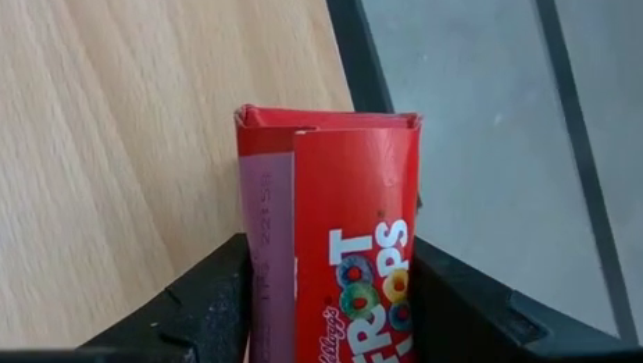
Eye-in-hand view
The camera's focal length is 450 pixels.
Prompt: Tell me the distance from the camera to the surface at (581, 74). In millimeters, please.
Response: 1488

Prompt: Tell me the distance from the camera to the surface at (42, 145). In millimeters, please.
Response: 184

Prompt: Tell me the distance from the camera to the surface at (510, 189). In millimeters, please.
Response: 1360

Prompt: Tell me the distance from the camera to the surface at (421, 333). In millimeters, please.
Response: 91

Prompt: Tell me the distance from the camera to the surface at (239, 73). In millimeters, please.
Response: 210

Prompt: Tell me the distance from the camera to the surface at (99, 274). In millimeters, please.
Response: 188

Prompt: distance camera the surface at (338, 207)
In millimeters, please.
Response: 86

